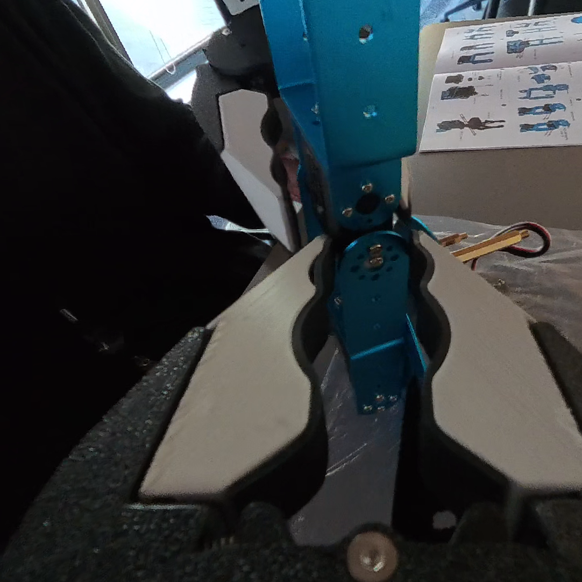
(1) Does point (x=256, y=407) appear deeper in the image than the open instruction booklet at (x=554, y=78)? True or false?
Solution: false
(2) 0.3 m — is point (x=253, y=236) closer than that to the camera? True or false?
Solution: false
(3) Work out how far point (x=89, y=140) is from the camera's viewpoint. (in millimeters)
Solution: 393 mm
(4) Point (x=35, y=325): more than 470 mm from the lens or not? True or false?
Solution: false
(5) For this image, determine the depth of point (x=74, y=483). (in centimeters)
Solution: 7.2 cm
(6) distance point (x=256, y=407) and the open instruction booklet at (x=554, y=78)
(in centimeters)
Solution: 60.8 cm
